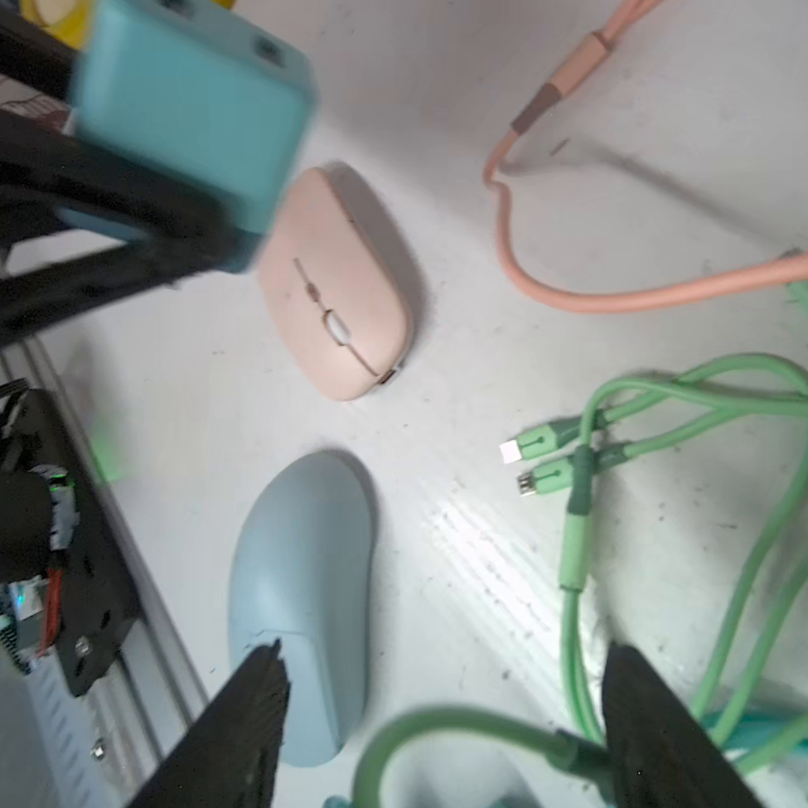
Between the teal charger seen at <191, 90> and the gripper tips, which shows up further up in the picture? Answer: The teal charger seen at <191, 90> is further up in the picture.
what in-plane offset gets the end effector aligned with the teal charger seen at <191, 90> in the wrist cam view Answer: Just 48 mm to the left and 83 mm up.
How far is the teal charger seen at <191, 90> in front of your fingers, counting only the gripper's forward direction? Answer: Close to 50 mm.
